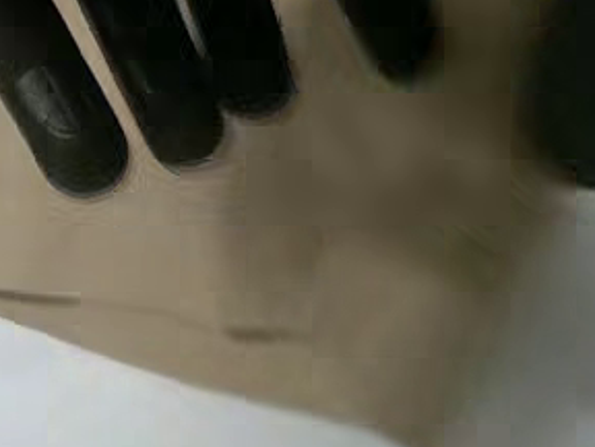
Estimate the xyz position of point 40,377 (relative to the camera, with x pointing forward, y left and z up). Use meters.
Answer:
(0.269, 0.084, -0.050)

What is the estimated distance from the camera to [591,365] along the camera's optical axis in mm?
177

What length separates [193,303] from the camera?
0.238 meters

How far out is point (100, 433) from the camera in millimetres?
248

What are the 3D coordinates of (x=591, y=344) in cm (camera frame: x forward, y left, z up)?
(17.7, -6.5, -2.7)

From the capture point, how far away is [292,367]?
0.214 metres

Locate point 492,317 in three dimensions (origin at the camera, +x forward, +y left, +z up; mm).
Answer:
(187, -45, -22)

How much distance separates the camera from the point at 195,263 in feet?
0.790

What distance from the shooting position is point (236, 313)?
8.97 inches

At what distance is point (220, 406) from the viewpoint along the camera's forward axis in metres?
0.226

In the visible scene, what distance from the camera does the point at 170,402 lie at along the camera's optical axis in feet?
0.774

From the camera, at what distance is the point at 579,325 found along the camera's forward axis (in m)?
0.178
